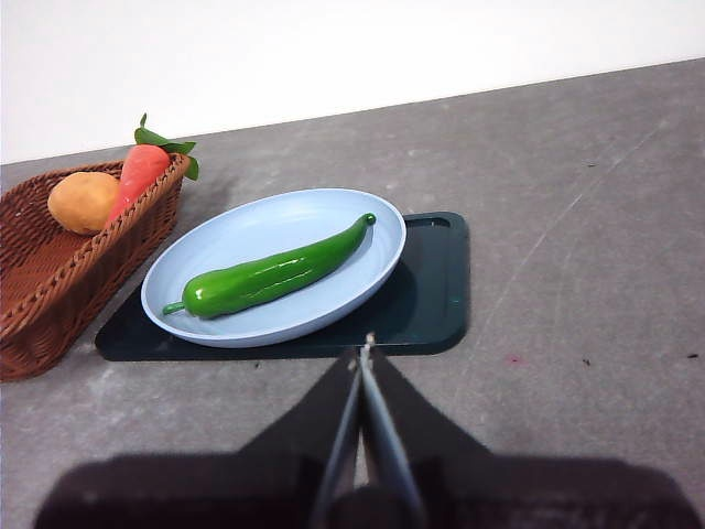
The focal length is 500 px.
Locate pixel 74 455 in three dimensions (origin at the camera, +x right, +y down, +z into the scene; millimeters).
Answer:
(-162, 109, 281)

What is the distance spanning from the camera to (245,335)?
0.292 m

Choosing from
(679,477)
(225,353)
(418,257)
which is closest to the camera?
(679,477)

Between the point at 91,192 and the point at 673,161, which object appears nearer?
the point at 673,161

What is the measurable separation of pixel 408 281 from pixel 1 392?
0.290 meters

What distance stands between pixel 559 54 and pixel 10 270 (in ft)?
2.255

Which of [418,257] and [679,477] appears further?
[418,257]

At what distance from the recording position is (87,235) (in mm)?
502

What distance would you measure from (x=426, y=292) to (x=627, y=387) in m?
0.133

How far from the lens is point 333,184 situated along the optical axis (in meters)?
0.536

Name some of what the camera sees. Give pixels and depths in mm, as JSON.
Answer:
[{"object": "basket", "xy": [49, 281], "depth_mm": 326}, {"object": "blue plate", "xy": [231, 238], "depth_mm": 436}, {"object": "dark tray", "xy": [432, 288], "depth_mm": 344}, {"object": "pepper", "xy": [272, 272], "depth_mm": 350}]

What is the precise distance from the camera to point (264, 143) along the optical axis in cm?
68.8

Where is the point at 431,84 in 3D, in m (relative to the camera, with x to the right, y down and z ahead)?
(0.099, -0.253, 0.704)

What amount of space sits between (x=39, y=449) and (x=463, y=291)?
0.274 metres

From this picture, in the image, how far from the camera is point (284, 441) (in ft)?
0.269

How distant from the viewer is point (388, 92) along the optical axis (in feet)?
2.352

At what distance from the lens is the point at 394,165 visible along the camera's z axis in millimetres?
543

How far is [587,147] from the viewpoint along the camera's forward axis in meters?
0.486
